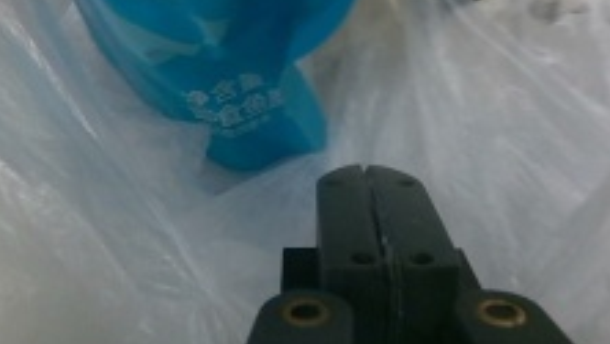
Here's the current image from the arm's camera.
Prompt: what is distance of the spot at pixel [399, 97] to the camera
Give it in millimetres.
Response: 154

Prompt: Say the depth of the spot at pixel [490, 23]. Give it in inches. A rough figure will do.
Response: 6

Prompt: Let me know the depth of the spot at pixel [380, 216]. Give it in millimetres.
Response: 91

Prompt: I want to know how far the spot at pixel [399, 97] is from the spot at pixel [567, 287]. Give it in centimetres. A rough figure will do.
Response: 6

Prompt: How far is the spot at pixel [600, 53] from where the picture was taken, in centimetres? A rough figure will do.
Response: 16

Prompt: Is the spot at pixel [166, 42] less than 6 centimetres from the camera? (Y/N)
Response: N

